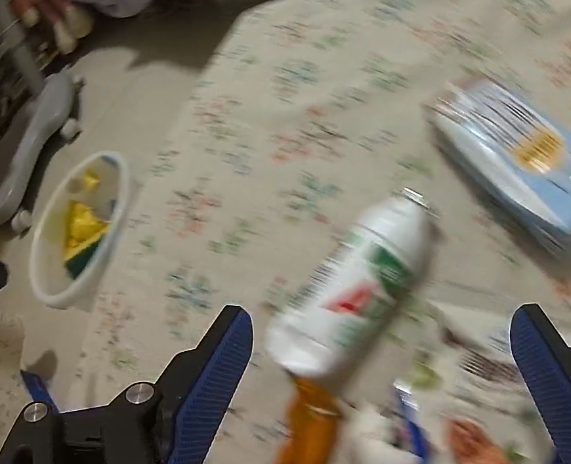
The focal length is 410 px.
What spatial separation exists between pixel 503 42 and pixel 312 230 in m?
0.205

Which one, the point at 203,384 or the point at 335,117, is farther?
the point at 335,117

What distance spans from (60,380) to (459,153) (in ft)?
2.875

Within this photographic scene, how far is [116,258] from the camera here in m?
0.337

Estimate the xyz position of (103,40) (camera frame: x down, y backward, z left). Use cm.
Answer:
(-76.0, -144.4, 81.0)

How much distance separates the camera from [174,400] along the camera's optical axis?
0.079 metres

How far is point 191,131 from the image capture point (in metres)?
0.365

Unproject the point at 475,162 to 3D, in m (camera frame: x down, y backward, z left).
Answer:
(-0.037, -0.196, -0.100)

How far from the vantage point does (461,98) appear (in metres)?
0.210

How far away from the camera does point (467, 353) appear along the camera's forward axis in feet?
0.511

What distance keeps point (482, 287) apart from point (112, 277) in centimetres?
28.8

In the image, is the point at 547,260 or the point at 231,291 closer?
the point at 547,260

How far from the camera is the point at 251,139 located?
315 mm

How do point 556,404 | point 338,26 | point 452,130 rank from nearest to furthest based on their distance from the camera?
point 556,404, point 452,130, point 338,26

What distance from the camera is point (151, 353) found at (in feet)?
0.880

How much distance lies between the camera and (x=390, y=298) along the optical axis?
199 millimetres

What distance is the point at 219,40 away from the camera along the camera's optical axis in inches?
40.25

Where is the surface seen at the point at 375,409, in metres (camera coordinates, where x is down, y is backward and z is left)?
(0.093, -0.194, -0.042)

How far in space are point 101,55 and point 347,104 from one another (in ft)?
4.764

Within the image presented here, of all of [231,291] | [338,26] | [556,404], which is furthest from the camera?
[338,26]

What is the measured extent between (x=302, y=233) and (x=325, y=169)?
0.048 m

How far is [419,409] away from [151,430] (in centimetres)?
12.1

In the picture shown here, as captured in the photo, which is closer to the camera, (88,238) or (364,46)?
(364,46)
